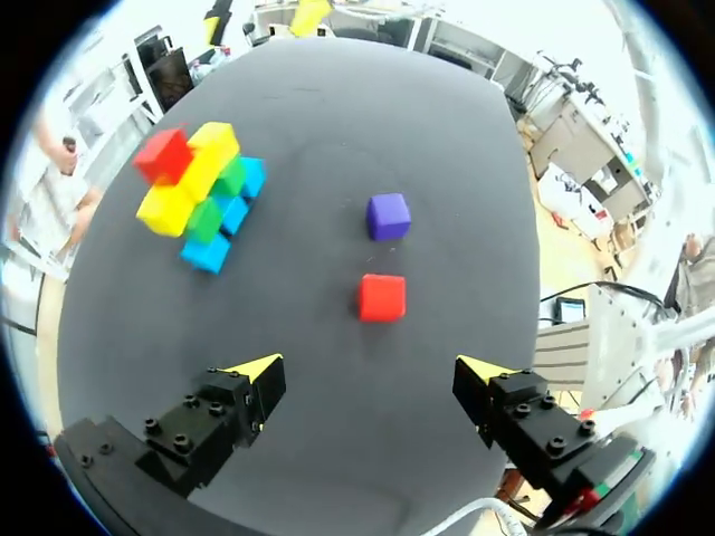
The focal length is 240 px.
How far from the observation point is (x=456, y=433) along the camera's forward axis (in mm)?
168

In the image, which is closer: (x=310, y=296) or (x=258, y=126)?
(x=310, y=296)

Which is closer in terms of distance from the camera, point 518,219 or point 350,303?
point 350,303

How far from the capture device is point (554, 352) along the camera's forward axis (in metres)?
0.40

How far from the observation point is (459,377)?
0.322ft

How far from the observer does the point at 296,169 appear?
0.23m

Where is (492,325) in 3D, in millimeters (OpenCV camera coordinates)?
(123, 52, 206)

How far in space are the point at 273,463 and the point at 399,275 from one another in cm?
20.7

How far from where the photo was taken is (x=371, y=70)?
33.3cm

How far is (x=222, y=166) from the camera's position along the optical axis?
150mm

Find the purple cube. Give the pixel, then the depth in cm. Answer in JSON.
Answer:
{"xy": [389, 217], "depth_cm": 19.1}

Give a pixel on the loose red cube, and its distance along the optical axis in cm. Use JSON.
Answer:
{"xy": [382, 298], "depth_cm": 17.1}

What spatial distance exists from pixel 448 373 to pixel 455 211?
16.8 centimetres

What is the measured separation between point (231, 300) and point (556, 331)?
0.62 meters

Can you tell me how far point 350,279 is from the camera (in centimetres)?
20.2

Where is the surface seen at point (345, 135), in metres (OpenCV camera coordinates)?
(-0.028, -0.172, 0.257)

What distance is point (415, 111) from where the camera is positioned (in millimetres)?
297

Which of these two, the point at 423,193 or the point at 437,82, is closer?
the point at 423,193

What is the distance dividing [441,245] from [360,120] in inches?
8.05
